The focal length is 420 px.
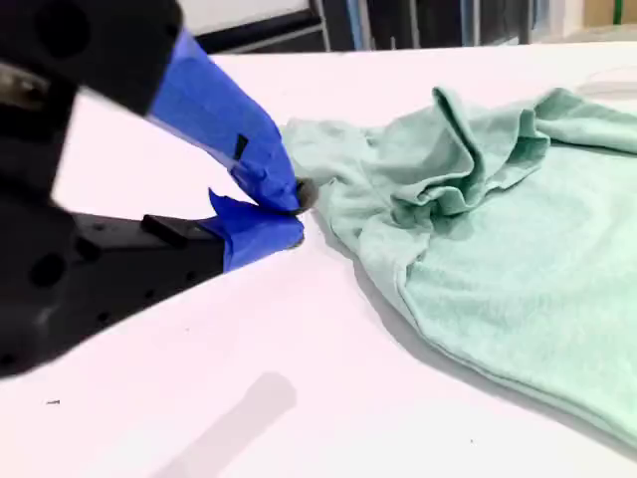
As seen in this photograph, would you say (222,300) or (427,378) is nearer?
(427,378)

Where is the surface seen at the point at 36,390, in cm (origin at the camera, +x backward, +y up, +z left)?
(-15.3, -6.1, 10.6)

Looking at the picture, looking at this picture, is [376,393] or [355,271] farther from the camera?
[355,271]

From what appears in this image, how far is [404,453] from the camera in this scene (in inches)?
4.31

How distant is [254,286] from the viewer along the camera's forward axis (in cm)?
18.7

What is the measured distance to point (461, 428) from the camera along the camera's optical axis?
0.113m

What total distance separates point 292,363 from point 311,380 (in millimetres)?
11

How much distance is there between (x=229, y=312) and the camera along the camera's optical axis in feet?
0.569

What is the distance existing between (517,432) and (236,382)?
0.083 metres

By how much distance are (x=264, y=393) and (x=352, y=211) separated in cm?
10.2

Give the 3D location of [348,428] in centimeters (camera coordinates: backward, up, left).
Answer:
(-11.8, -5.9, -0.2)

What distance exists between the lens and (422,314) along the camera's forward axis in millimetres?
145

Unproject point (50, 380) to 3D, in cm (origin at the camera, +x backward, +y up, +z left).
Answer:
(-15.7, -5.9, 10.3)

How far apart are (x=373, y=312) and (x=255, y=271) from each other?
0.066 m

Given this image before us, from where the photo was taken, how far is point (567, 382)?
117 mm

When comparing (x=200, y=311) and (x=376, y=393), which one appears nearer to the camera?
(x=376, y=393)

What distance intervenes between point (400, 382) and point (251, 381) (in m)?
0.048

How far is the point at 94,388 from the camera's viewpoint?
0.149 m

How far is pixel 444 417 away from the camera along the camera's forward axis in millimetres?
116

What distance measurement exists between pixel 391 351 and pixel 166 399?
0.074m

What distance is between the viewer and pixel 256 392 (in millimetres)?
135
